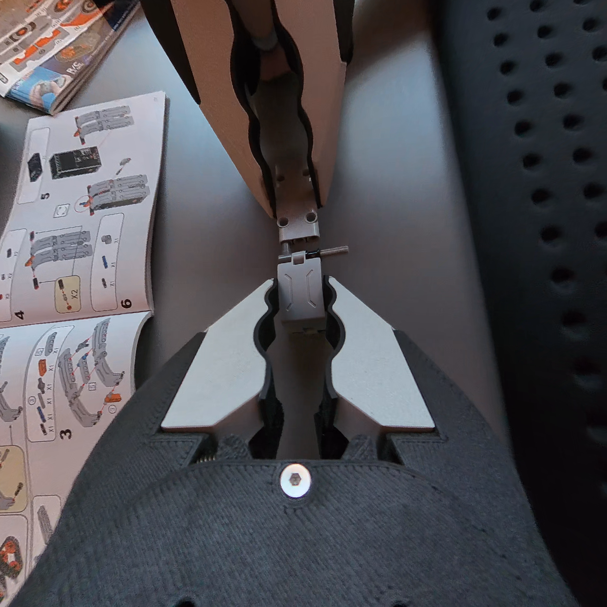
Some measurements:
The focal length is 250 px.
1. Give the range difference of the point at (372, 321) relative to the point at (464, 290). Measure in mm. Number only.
-48
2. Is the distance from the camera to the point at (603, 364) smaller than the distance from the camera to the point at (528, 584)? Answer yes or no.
No.
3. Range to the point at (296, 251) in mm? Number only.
150
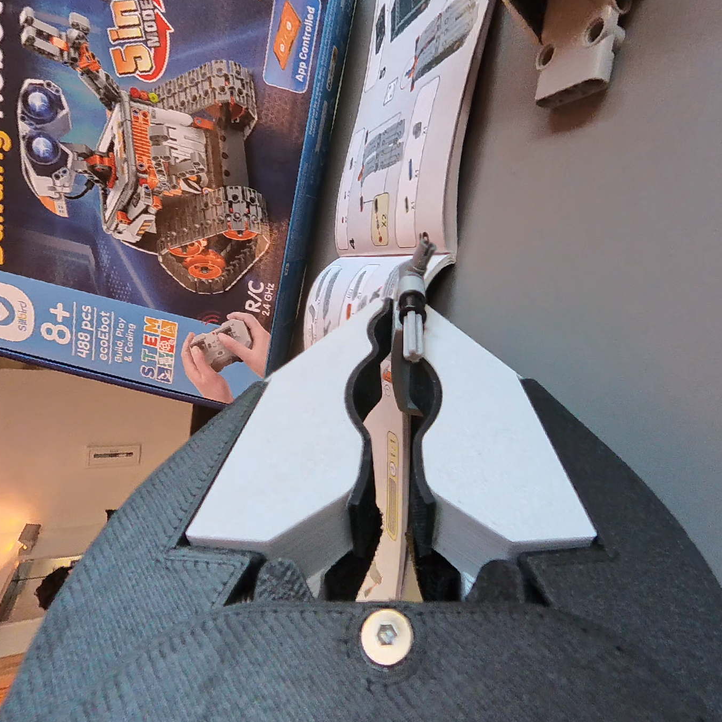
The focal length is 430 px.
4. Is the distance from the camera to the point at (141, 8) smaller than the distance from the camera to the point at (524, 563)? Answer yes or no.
No.
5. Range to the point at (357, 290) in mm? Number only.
208
